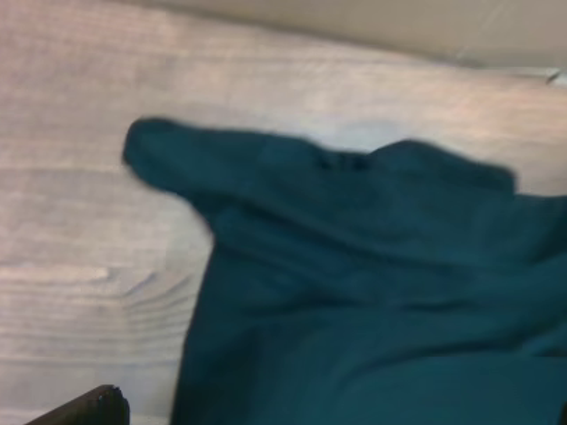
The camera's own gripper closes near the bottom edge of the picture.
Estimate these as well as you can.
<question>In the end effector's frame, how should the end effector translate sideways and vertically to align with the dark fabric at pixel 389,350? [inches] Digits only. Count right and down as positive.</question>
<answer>[1.6, 8.1]</answer>
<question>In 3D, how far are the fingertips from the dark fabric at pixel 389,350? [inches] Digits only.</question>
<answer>13.7</answer>
